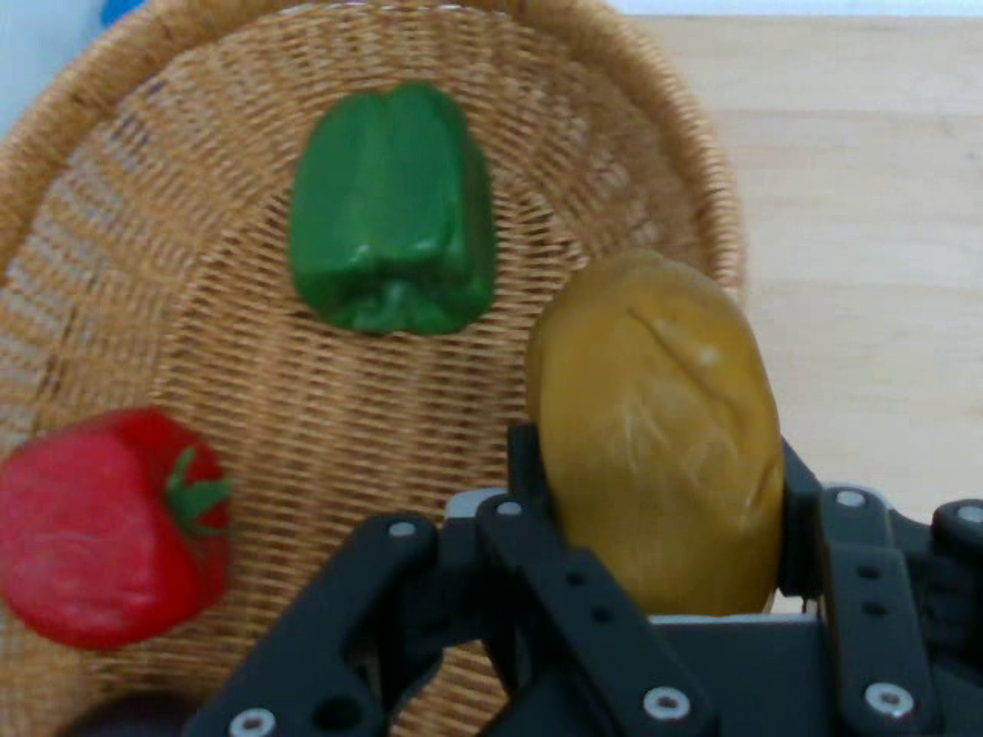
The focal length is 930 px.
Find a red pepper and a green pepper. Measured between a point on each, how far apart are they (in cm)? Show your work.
Red pepper: at (106, 521), depth ≈ 28.2 cm
Green pepper: at (393, 208), depth ≈ 30.5 cm
Difference in the image plane ≈ 13.0 cm
Depth difference = 30.5 - 28.2 = 2.3 cm
Straight-line distance = sqrt(difference in the image plane^2 + depth difference^2) = sqrt(13.0^2 + 2.3^2) = 13.2 cm
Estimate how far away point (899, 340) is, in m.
0.333
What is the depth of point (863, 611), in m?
0.111
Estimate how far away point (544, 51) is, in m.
0.343
